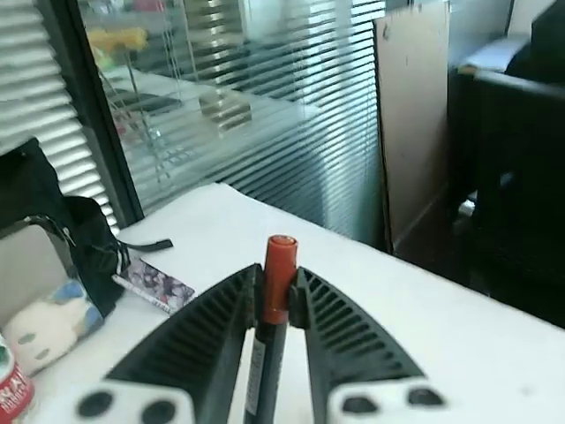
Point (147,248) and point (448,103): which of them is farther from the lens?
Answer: Point (448,103).
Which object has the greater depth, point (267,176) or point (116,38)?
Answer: Point (267,176).
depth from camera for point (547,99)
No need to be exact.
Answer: 23 in.
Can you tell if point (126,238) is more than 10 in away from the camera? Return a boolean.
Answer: True
